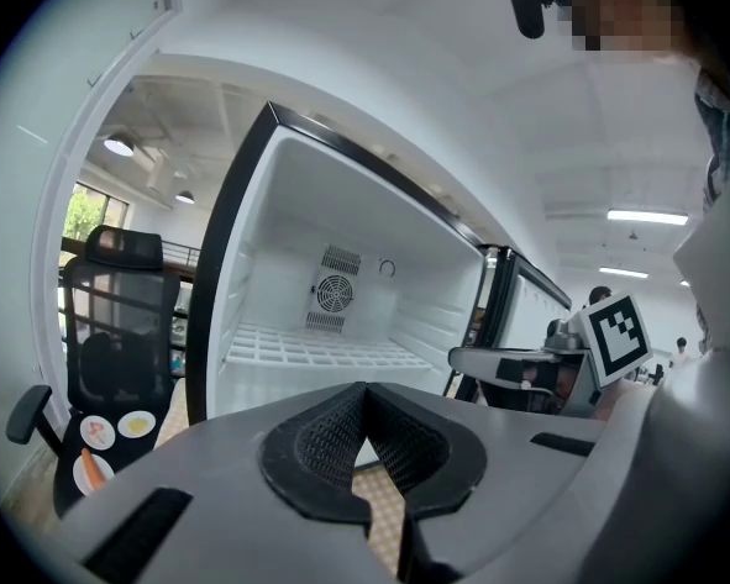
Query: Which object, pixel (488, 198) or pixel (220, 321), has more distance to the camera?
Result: pixel (488, 198)
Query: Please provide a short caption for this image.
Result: A gripper faces an open, empty appliance in a bright indoor space.
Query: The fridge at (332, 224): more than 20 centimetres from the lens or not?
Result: yes
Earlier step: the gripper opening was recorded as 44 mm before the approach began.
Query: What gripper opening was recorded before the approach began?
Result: The recorded gripper opening was 44 mm.
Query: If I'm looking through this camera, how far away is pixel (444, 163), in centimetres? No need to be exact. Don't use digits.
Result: one hundred twenty-six centimetres
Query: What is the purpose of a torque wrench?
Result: A torque wrench is used to tighten a fastener to a specified torque.
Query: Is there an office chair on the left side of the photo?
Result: Yes, there is.
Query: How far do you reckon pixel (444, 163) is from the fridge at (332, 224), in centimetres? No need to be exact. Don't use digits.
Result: one hundred forty-six centimetres
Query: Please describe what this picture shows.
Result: A wide-angle view past a gripper shows an open, empty refrigerator in a bright room, with a black office chair to the left holding white plates of food items and a square black-and-white marker to the right.
